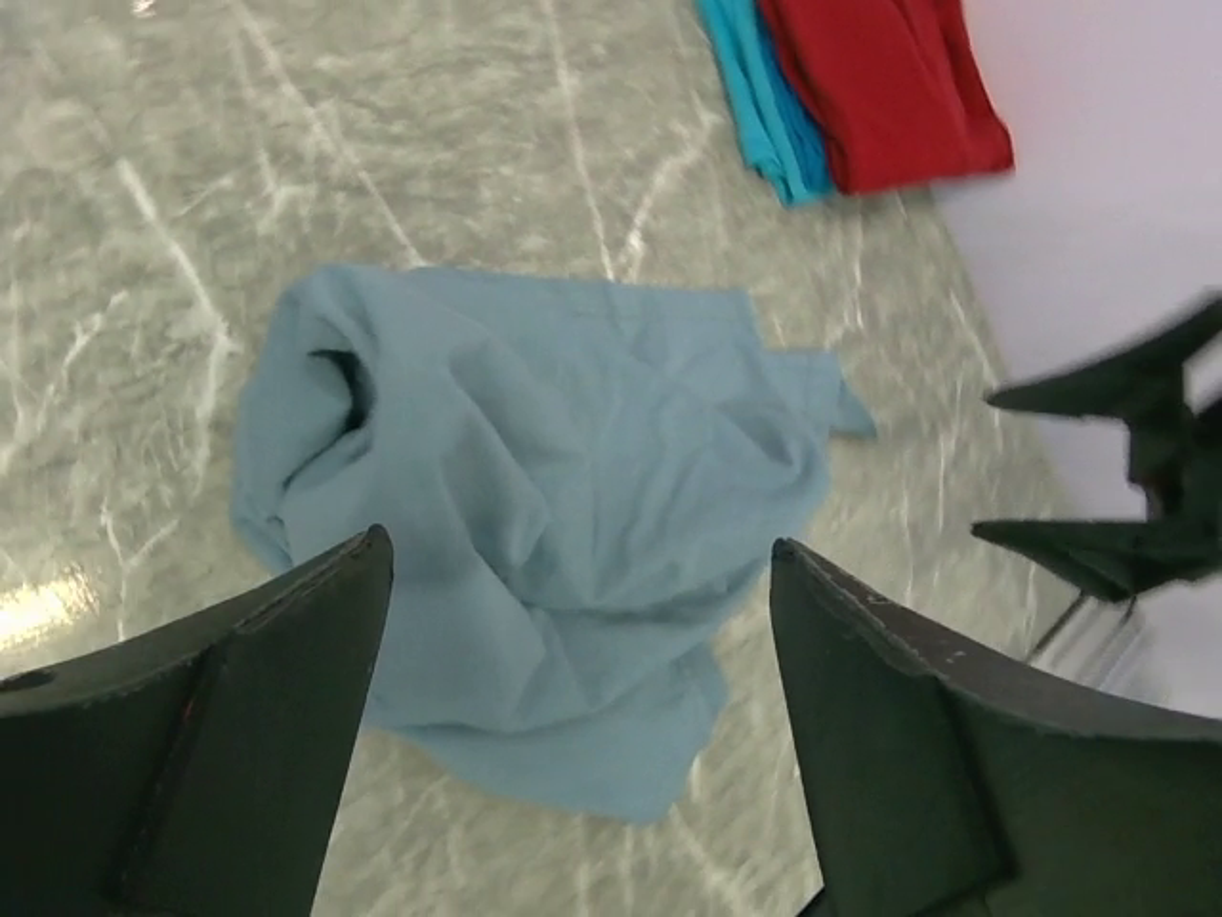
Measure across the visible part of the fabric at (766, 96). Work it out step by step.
Physical size ≈ 5.1 cm
Edge pixels: (731, 108), (792, 89)
Size in the image = √((792 - 731)² + (108 - 89)²) = 64 px
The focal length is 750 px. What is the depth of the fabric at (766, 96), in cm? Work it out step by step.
Depth = focal length × physical size / size in the image = 750 × 5.1 / 64 = 59.8 cm
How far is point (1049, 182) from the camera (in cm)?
65.5
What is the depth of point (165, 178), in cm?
35.6
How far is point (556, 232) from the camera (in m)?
0.469
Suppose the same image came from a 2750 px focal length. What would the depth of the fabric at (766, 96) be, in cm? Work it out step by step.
Depth = focal length × physical size / size in the image = 2750 × 5.1 / 64 = 219.1 cm
